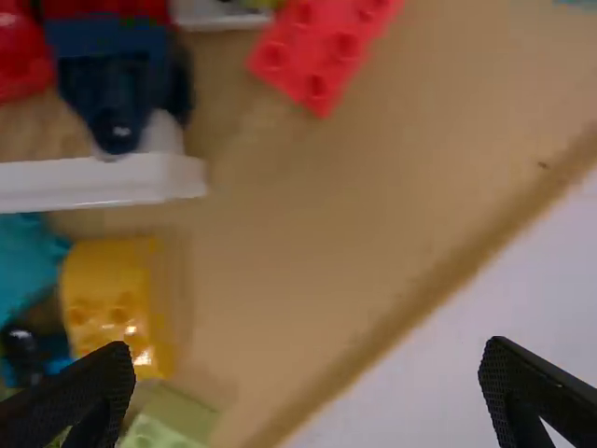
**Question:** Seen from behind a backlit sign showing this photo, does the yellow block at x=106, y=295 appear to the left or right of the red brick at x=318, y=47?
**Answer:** Right.

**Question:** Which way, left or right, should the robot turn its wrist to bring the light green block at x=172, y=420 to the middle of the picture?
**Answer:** Left.

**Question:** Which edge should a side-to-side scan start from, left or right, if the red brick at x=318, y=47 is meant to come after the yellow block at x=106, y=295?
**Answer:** Left.

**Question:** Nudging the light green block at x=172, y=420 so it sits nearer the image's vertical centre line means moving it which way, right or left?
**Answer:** Right.

